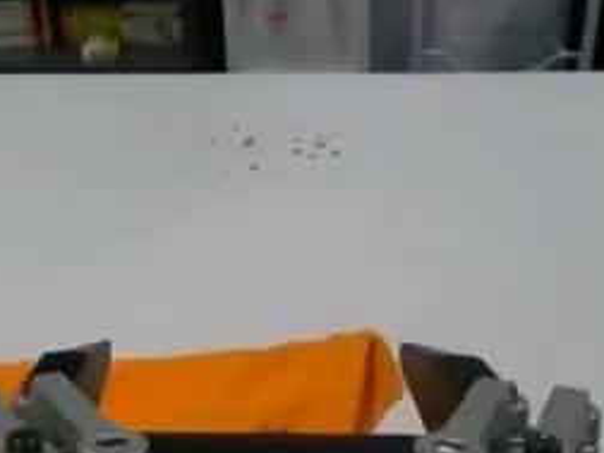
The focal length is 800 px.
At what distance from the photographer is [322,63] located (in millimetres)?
1639

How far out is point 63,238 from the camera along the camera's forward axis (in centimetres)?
50.5

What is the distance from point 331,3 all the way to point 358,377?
1.299 metres

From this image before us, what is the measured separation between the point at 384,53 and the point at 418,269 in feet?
5.178

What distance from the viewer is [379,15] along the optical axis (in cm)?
192.1

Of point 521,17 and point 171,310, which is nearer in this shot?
point 171,310

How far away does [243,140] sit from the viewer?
2.044 feet

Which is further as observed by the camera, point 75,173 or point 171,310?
point 75,173

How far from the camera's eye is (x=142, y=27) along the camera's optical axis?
1.841m

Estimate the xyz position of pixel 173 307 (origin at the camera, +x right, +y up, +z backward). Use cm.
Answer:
(-7.2, -4.5, -44.1)

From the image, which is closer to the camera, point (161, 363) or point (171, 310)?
point (161, 363)

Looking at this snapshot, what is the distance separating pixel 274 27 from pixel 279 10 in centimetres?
3.6

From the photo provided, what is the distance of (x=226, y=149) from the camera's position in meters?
0.611

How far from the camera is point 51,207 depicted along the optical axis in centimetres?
53.9

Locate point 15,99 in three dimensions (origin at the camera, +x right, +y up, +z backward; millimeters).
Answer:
(-269, 119, -715)

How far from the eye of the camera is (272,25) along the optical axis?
159.7cm

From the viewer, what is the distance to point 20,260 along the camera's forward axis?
0.483 meters

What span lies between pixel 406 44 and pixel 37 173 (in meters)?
1.501

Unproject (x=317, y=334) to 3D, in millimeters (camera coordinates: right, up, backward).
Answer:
(7, -56, -422)

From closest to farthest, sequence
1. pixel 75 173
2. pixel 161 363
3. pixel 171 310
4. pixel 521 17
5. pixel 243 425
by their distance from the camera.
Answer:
pixel 243 425 → pixel 161 363 → pixel 171 310 → pixel 75 173 → pixel 521 17

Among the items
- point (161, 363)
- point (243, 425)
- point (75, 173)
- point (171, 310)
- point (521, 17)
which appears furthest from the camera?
point (521, 17)

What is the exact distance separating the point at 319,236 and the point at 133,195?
0.468 feet

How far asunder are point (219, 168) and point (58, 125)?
0.567ft
